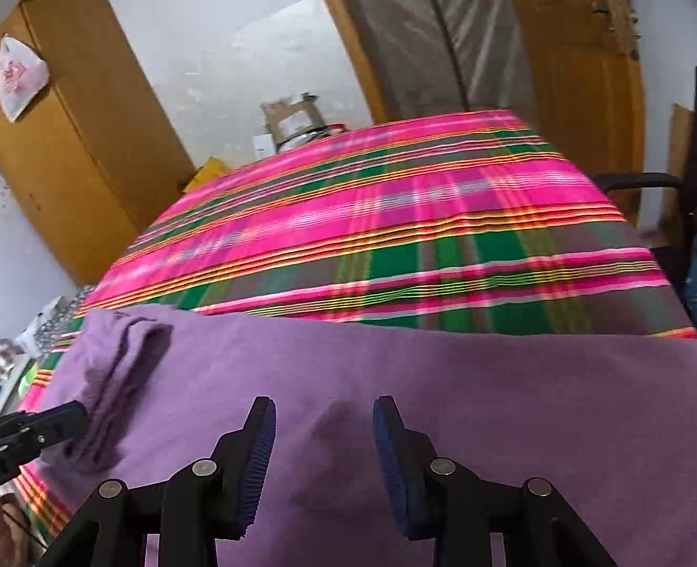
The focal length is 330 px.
Question: What is the distance between the spot at pixel (94, 244) and the spot at pixel (54, 287), measured point to point in m? Leave out the unit.
Answer: 0.59

Question: the camera and the spot at pixel (94, 244) less than 0.5m apart? Answer yes or no.
Answer: no

Question: Tell me the distance from the viewpoint to the spot at pixel (225, 153). Give it in m. Leave out the unit.
Answer: 1.49

